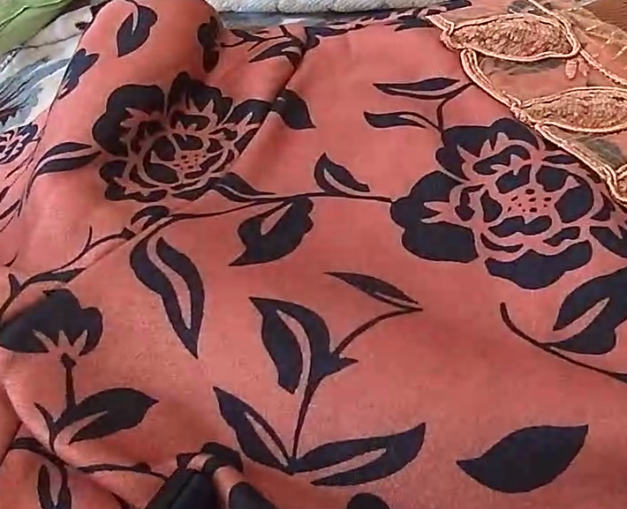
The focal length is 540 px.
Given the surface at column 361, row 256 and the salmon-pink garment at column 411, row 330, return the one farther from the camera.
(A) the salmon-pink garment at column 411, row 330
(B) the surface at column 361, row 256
(B) the surface at column 361, row 256
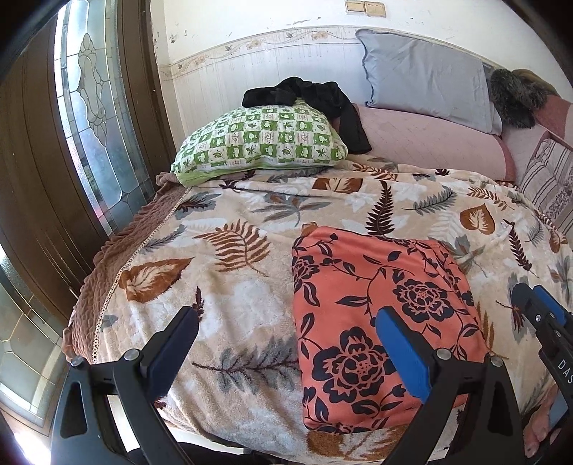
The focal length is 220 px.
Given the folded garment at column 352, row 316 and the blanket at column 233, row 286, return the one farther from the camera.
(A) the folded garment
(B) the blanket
(B) the blanket
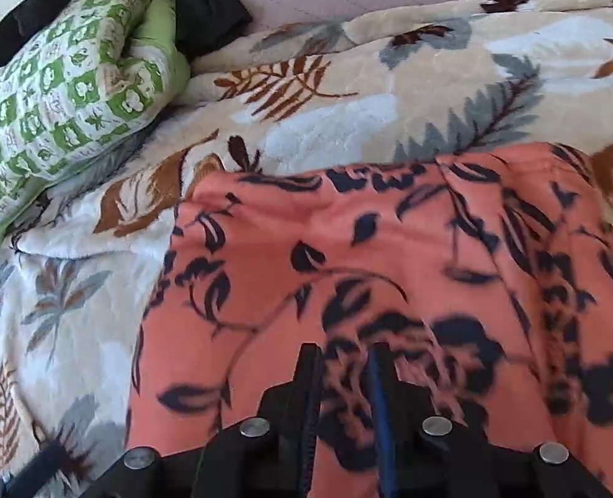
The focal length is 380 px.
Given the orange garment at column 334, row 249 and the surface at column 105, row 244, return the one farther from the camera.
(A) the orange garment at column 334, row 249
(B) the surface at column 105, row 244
(B) the surface at column 105, row 244
